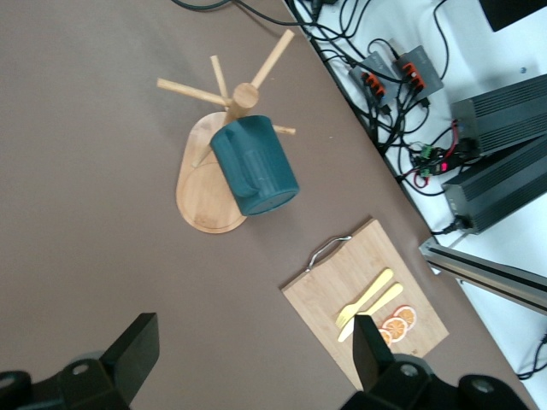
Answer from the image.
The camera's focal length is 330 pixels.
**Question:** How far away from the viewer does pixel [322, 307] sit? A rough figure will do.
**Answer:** ~26 inches

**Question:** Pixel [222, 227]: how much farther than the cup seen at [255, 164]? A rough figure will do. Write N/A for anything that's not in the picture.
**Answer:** ~10 inches

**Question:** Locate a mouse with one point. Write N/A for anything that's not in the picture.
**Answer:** N/A

